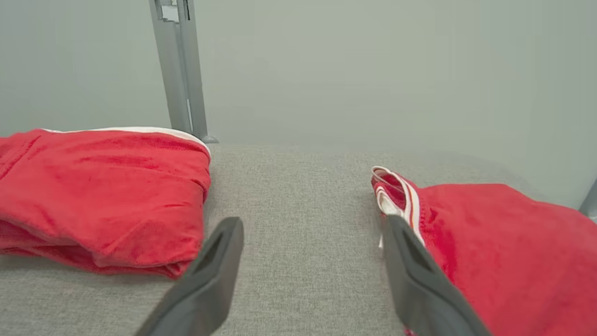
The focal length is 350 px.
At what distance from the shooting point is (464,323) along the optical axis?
0.07 m

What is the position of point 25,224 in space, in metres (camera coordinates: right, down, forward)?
(-0.164, 0.034, 0.202)

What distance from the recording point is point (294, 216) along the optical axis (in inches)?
11.58

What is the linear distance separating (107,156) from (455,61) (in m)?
0.62

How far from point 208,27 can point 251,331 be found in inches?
21.98

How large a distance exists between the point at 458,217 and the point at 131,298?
23.2cm

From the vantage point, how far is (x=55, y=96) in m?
0.66

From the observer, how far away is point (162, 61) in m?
0.64

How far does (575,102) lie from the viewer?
70.3 centimetres

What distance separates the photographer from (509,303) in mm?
197

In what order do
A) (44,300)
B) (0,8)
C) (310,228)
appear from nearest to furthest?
(44,300), (310,228), (0,8)

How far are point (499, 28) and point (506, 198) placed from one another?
1.576 ft

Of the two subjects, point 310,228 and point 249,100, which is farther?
point 249,100

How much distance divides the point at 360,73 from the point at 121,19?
425 millimetres

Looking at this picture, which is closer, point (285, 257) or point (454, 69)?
point (285, 257)

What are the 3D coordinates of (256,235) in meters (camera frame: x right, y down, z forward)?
(-0.033, 0.053, 0.269)

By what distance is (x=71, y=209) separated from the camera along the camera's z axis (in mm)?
217

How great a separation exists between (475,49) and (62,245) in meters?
0.69

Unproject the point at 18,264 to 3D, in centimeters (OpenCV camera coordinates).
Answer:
(-19.5, 6.7, 23.2)

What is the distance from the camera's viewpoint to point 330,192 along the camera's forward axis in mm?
330

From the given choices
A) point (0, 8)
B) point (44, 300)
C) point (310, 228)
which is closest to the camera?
point (44, 300)

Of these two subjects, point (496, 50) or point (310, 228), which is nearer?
point (310, 228)

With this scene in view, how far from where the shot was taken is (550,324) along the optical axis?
197 mm
